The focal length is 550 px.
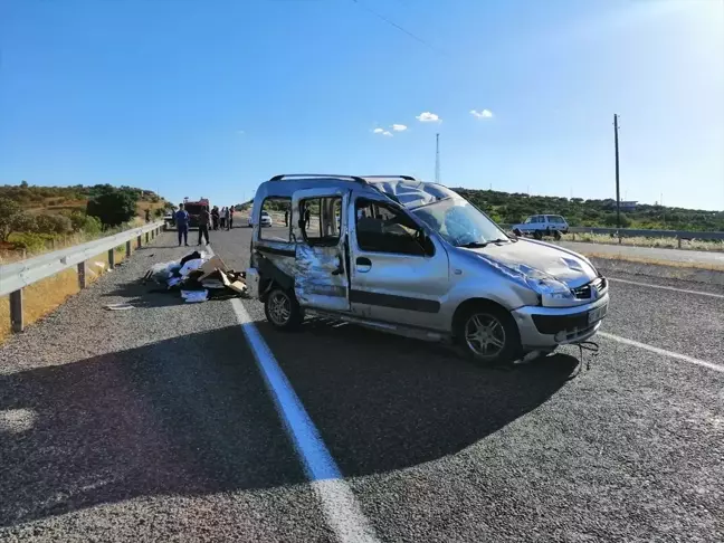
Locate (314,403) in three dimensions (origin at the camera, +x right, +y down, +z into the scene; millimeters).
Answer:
(-393, 1097, 4566)

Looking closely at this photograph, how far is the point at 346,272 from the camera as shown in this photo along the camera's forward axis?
658 cm

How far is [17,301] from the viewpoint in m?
7.29

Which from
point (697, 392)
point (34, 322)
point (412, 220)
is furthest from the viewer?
point (34, 322)

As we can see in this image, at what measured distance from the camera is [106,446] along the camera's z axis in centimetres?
379

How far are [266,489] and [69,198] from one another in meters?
86.7

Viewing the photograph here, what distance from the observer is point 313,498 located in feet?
10.0

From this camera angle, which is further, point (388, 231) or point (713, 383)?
point (388, 231)

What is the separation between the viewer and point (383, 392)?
4836mm

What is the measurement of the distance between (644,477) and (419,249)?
324 centimetres

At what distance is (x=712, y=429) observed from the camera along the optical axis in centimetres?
397

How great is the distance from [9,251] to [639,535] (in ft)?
77.9

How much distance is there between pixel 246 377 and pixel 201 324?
9.04ft

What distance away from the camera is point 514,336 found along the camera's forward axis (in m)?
5.29

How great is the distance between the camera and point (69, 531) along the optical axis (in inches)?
110

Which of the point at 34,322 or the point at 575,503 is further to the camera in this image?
the point at 34,322

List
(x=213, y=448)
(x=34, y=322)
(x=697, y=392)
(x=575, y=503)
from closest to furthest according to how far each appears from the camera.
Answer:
1. (x=575, y=503)
2. (x=213, y=448)
3. (x=697, y=392)
4. (x=34, y=322)

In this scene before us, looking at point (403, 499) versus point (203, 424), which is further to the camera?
point (203, 424)

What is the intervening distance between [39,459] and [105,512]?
964mm

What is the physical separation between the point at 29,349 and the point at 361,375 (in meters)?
3.99

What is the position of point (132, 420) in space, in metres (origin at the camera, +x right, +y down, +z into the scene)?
(-1.77, 1.15, 4.25)

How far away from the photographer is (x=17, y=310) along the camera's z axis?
24.0ft

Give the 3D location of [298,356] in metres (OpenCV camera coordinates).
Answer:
(-0.69, 0.94, 6.05)
